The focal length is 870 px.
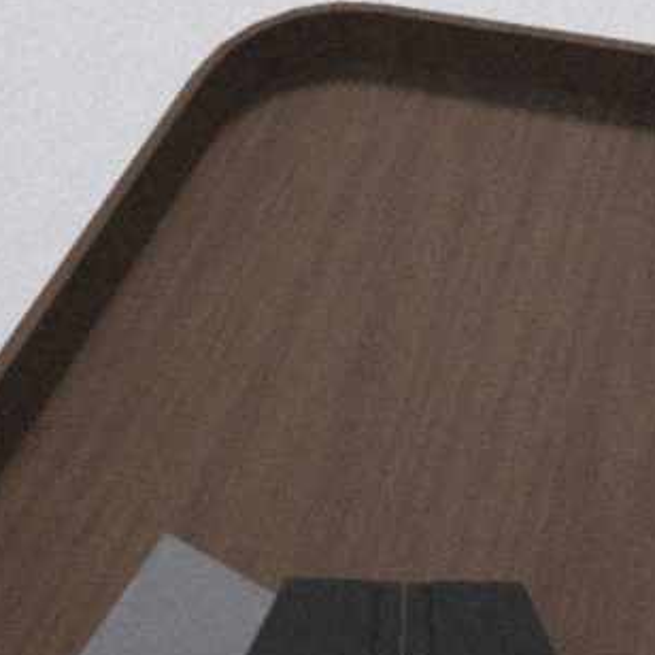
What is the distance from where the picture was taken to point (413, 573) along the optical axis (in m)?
0.138

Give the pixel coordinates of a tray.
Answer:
[498, 396]

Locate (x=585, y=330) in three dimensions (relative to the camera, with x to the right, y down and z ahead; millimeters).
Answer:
(47, 1, 156)

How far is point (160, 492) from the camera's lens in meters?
0.153

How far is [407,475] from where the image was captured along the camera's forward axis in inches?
5.78

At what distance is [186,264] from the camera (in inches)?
7.05

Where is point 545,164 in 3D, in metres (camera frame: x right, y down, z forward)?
(0.046, -0.034, 0.179)

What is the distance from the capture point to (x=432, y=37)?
192 mm

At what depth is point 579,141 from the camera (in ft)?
0.596

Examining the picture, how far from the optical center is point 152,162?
178mm

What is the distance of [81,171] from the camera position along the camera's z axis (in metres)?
0.203
